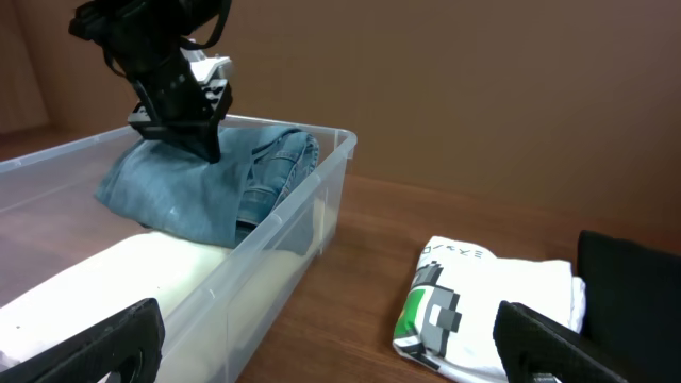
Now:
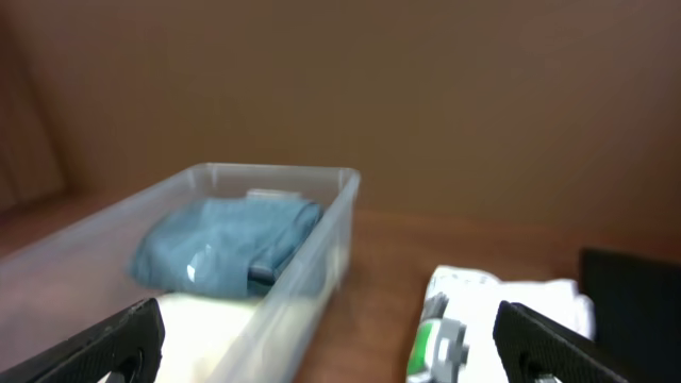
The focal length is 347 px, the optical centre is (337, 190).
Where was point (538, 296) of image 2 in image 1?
[534, 273]
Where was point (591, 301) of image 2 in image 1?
[584, 284]
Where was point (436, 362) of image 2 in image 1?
[426, 327]
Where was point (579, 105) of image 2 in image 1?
[598, 87]
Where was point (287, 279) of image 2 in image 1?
[280, 221]
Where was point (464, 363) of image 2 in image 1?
[455, 331]
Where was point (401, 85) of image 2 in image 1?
[415, 46]
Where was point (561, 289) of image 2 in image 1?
[556, 269]
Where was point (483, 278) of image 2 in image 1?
[478, 252]
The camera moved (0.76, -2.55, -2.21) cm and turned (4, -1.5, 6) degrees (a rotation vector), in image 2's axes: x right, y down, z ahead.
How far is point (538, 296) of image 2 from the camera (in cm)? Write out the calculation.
Same point in image 1: (534, 273)
Lens distortion: small
With the camera's turn undone = (534, 273) rotated by (-4, 1.5, -6) degrees = (559, 278)
Parallax in x = 559 − 538 = 21 px
Pixels from centre = 559 − 337 = 222 px
Depth = (focal length × move right − pixels from centre × move ahead) / parallax = (347 × 0.76 − 222 × (-2.21)) / 21 = (263.72 − (-490.62)) / 21 = 754.34 / 21 = 35.9 cm
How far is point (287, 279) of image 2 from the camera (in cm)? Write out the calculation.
Same point in image 1: (280, 221)
Lens distortion: small
With the camera's turn undone = (280, 221) rotated by (-4, 1.5, -6) degrees = (294, 251)
Parallax in y = 251 − 279 = -28 px
Pixels from centre = 251 − 190 = 61 px
Depth = (focal length × move down − pixels from centre × move ahead) / parallax = (347 × (-2.55) − 61 × (-2.21)) / (-28) = (-884.85 − (-134.81)) / (-28) = -750.04 / (-28) = 26.8 cm
